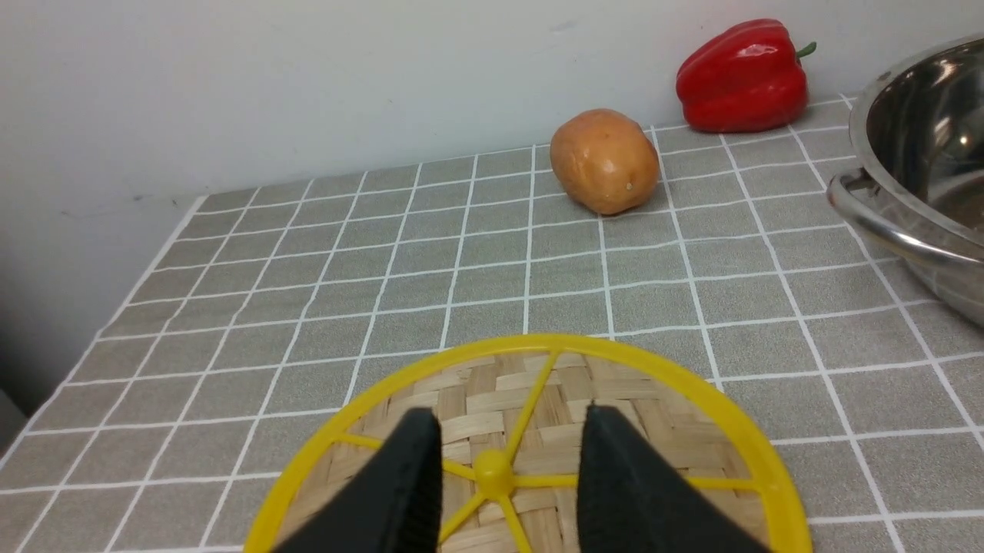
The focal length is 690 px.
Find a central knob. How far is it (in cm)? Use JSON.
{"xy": [493, 467], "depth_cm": 26.7}
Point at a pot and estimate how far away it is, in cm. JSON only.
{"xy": [910, 198], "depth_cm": 29.4}
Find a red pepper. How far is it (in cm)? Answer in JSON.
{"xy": [742, 94], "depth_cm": 48.3}
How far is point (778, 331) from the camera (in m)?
0.34
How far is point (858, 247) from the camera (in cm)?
38.3
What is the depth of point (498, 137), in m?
0.56
